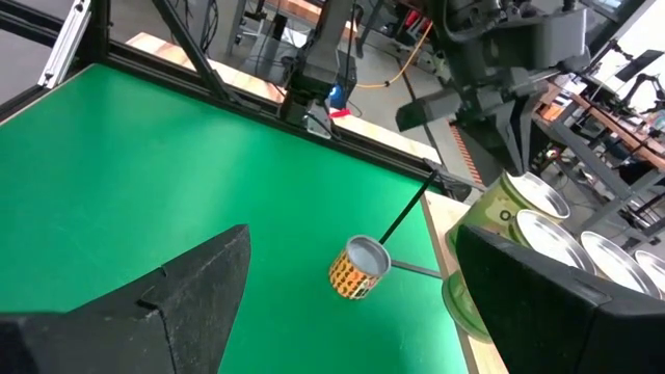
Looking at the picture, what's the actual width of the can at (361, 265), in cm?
Around 5.8 cm, I'd say.
